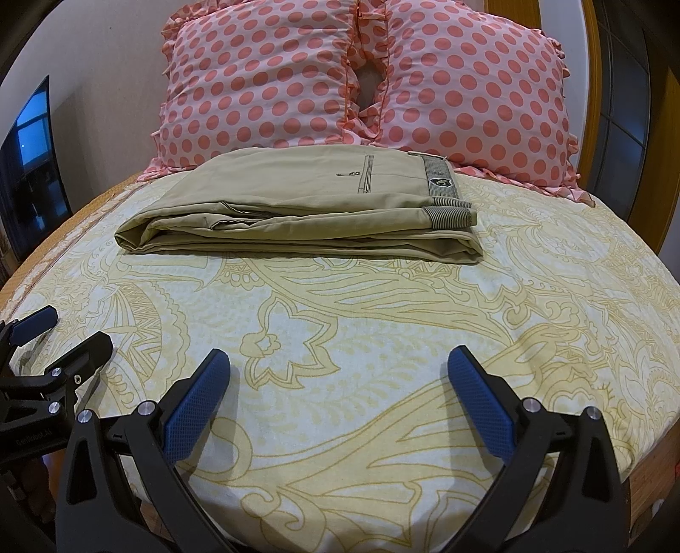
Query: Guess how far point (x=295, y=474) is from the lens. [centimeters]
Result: ~7.6 cm
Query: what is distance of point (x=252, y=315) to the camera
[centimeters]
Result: ~13.8 cm
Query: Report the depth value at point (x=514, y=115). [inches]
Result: ~11.8 in
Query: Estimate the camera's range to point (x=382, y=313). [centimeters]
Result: ~13.9 cm
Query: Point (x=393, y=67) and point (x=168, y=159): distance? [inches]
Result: ~19.3 in
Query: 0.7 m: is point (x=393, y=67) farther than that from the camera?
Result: no
